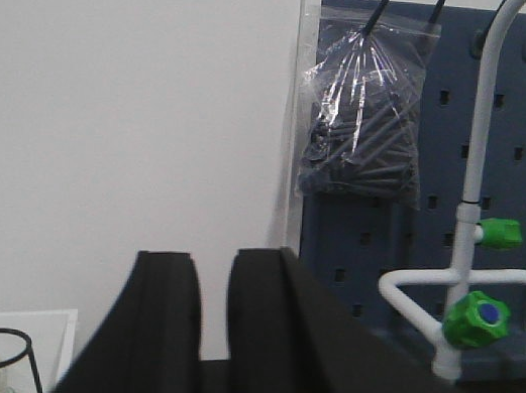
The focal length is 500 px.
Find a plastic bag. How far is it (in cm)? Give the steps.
Position in the image: (363, 86)
Endpoints: (353, 193), (374, 29)
Size in the image = sqrt((374 - 353)**2 + (193 - 29)**2) = 165 px
Actual size ~ 23.3 cm
Depth = focal length * actual size / size in the image = 500 * 23.3 / 165 = 70.6 cm
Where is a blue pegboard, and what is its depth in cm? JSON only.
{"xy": [357, 238], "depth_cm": 74.9}
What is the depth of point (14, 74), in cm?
66.2
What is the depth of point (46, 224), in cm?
69.2
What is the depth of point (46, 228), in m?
0.693
